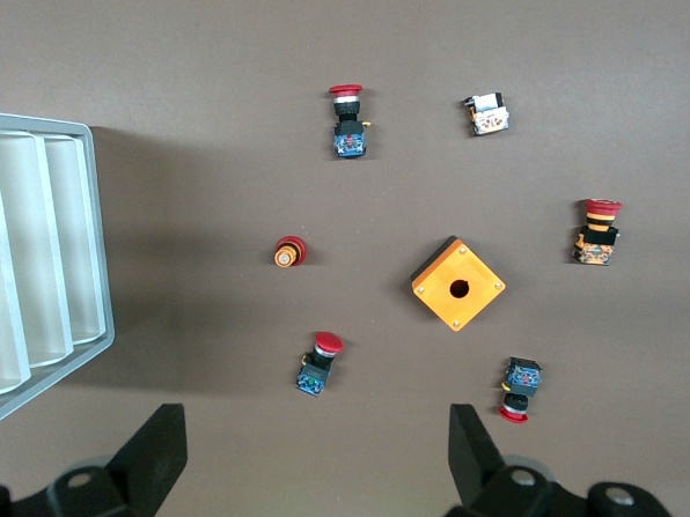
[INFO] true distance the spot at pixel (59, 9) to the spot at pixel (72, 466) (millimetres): 616
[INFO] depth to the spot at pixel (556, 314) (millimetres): 562
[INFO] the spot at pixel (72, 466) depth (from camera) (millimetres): 663
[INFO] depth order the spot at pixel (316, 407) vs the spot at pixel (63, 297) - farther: spot at pixel (316, 407)
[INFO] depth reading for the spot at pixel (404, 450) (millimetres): 619
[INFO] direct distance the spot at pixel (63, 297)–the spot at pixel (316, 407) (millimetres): 340
